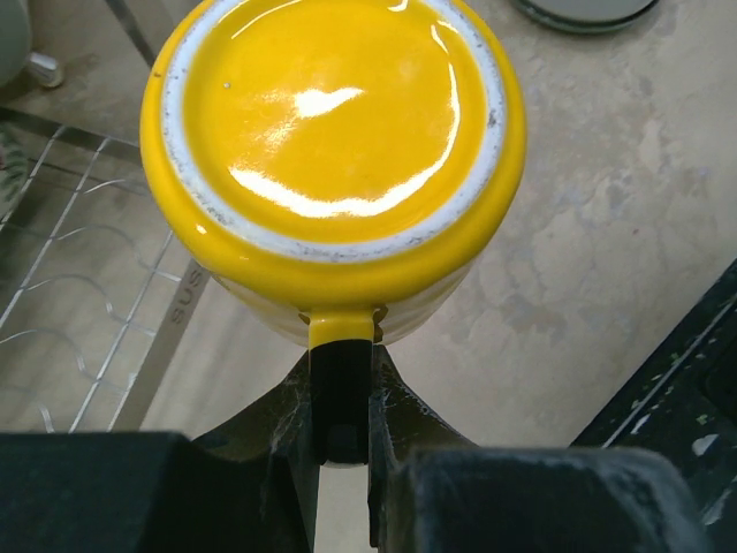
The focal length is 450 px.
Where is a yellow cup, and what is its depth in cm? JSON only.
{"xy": [334, 143], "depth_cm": 8.9}
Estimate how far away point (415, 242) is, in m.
0.08
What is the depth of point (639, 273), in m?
0.33
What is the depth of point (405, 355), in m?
0.32
